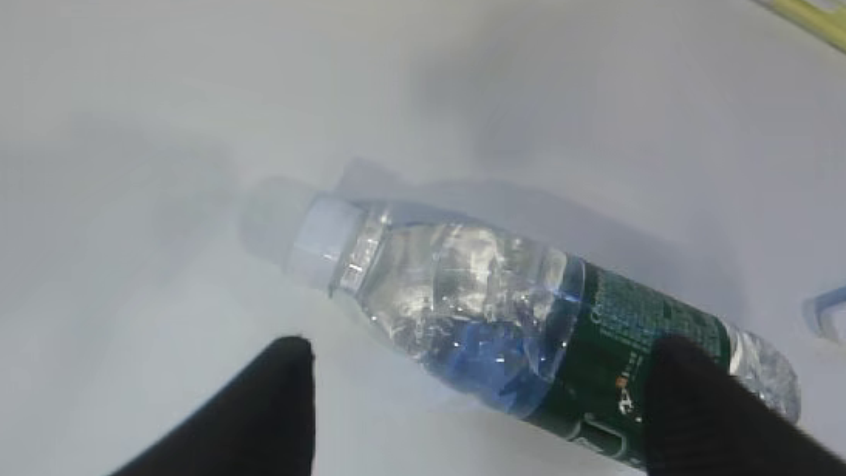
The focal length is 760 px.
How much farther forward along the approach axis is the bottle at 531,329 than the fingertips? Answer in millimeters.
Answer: About 113 mm.
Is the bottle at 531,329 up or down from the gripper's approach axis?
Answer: Down.
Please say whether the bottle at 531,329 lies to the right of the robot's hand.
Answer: yes
